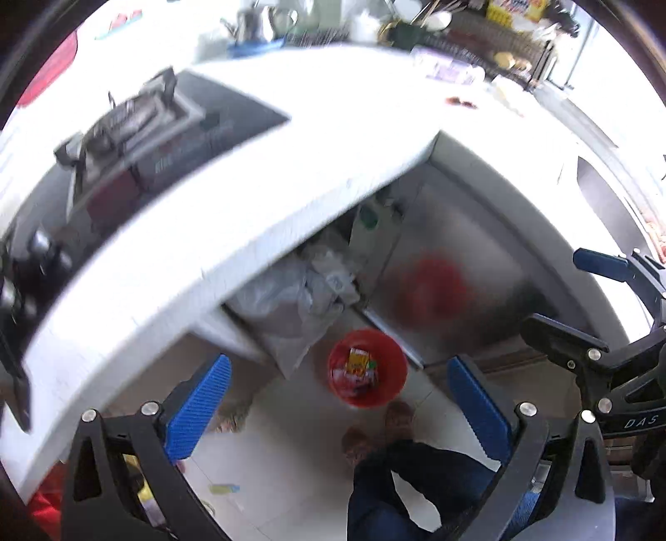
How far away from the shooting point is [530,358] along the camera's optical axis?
33.7 cm

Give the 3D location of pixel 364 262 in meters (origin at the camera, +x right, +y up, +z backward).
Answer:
(0.067, 0.042, -0.627)

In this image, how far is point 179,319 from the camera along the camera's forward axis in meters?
0.143

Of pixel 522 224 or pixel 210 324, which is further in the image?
pixel 210 324

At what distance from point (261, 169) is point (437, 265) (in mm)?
341

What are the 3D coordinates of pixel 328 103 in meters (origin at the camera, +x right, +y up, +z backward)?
(-0.009, 0.181, -0.216)

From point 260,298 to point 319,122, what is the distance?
34.3cm

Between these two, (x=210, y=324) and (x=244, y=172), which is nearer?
(x=244, y=172)

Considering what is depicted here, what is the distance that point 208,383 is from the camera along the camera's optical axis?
0.268 ft

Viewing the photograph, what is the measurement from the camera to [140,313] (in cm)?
12.0

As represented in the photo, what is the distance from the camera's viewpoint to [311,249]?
1.966ft

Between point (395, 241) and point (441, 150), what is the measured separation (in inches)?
9.15

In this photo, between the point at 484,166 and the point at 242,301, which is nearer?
the point at 484,166

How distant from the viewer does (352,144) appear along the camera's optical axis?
0.612 ft

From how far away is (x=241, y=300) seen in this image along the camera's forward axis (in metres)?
0.453

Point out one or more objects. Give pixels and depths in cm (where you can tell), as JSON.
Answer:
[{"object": "steel cabinet door", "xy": [449, 265], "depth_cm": 38.7}, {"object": "white counter", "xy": [291, 137], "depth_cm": 18.5}, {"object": "yellow carton", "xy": [357, 361], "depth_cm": 81.3}, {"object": "gas stove", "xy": [138, 137]}, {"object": "small scrap", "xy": [224, 488]}]

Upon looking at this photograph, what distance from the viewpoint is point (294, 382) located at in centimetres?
82.5

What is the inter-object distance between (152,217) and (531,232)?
1.173ft
